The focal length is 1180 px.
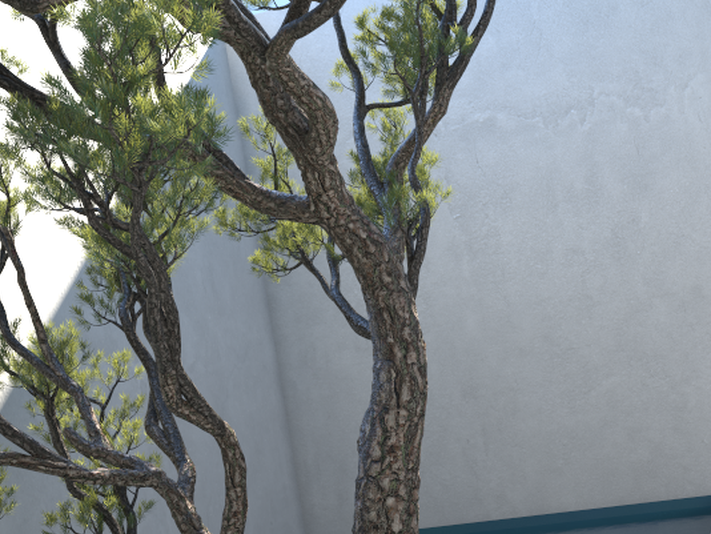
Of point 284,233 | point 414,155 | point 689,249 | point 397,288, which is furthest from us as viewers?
point 689,249

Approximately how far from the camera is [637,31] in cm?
547

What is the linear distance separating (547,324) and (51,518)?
9.44 feet

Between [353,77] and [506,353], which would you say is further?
[506,353]

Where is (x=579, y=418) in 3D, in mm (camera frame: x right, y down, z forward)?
(1072, 725, 5579)

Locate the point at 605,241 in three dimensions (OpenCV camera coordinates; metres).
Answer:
(1.18, -0.12, 5.53)

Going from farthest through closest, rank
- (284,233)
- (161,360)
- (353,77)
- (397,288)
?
(284,233) > (353,77) > (397,288) > (161,360)

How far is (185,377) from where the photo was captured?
2691 millimetres

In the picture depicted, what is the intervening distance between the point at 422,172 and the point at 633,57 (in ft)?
8.68

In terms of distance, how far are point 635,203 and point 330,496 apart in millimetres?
2146

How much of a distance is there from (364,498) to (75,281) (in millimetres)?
2291

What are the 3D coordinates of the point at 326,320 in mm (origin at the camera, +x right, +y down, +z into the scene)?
(-145, 273, 6070)

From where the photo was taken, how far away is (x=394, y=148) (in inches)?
142

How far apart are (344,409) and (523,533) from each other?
3.69 ft

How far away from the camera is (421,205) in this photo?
120 inches

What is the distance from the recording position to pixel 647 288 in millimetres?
5454

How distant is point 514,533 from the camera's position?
219 inches

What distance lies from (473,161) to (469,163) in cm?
2

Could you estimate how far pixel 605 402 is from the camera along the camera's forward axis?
5533mm

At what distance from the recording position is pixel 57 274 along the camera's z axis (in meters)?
4.59

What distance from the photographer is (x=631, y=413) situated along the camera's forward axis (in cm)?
549

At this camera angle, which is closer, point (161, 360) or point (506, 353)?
point (161, 360)
